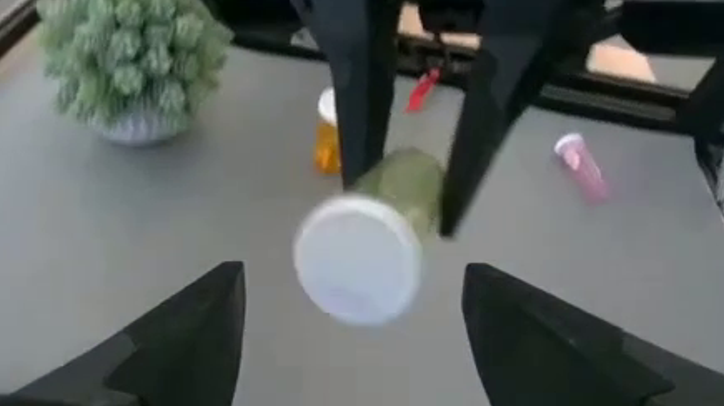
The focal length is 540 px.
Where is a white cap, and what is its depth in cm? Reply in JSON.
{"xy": [357, 253], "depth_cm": 10.7}
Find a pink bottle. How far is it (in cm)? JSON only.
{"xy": [571, 150], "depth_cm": 51.5}
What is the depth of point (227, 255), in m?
0.403
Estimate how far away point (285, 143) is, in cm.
49.5
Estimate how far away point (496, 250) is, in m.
0.436
